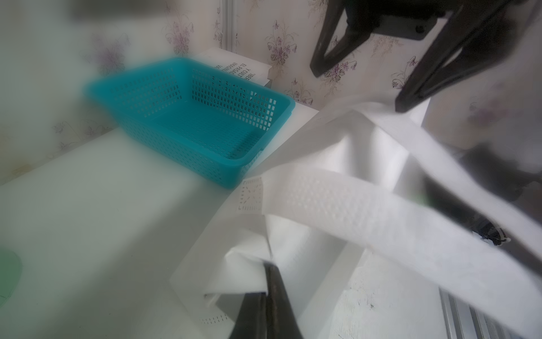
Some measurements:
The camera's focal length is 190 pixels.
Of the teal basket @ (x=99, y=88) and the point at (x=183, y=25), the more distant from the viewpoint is the point at (x=183, y=25).
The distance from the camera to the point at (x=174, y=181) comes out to 0.363 meters.
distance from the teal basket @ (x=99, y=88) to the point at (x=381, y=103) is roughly 0.472 meters
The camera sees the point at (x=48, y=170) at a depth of 0.337 meters.
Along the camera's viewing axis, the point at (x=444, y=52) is 0.105 meters out.
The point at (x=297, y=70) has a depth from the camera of 0.711 meters.
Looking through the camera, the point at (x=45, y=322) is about 0.210 meters away.
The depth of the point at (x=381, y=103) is 0.126 meters.
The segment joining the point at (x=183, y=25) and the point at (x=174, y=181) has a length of 0.472 meters.
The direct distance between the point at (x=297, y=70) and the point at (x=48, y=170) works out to 0.716 meters.
